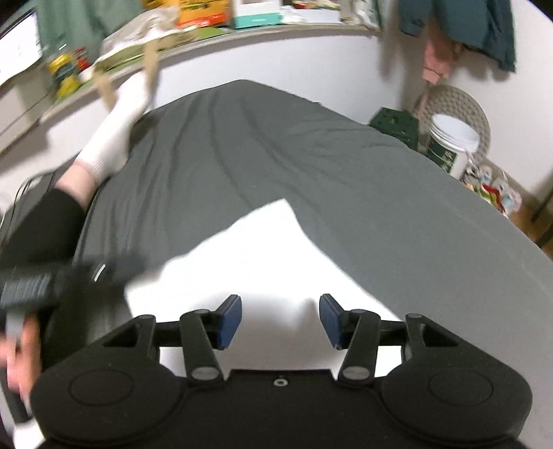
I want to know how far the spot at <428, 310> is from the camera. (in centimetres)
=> That's 22.0 centimetres.
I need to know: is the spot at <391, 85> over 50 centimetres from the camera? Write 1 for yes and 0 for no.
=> 1
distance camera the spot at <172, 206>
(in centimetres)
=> Somewhere near 33.6 centimetres.
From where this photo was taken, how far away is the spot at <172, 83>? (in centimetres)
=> I'd estimate 56.5 centimetres.
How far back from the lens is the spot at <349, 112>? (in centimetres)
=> It's 107.3 centimetres away.
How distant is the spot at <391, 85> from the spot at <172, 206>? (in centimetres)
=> That's roughly 133.3 centimetres.
